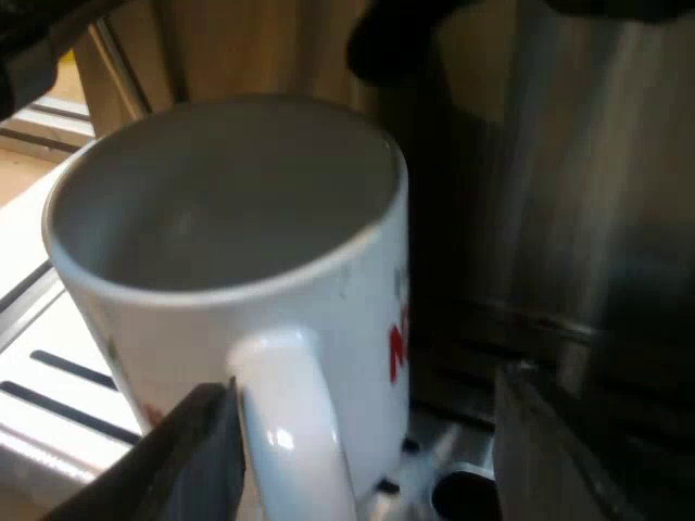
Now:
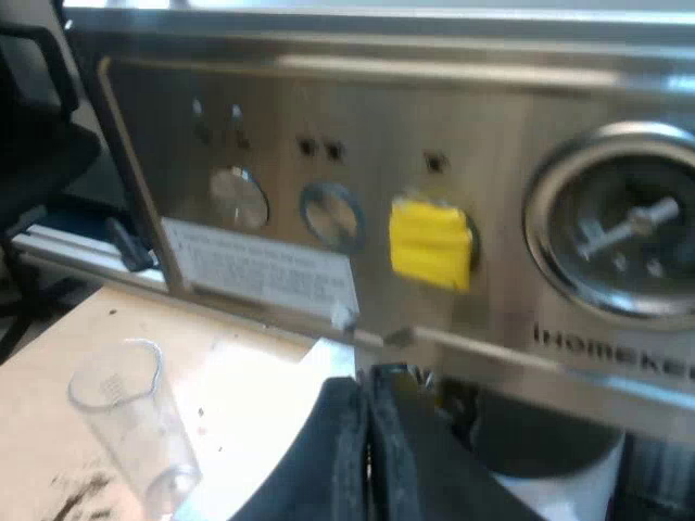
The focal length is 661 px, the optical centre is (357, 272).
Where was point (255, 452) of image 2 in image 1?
out of view
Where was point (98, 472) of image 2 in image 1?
out of view
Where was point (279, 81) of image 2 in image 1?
out of view
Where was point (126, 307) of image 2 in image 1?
out of view
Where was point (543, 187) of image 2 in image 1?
out of view
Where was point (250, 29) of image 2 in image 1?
out of view
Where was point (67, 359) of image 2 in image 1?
out of view
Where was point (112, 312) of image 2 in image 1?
out of view
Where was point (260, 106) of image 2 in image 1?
out of view
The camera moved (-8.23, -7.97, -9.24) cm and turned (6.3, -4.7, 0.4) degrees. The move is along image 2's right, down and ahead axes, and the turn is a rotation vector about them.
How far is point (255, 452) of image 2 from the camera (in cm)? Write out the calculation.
In image 1: out of view, so can't triangulate
Depth by eye ≈ 40.2 cm
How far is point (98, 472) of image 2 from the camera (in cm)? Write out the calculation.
In image 1: out of view, so can't triangulate
Depth by eye ≈ 47.5 cm
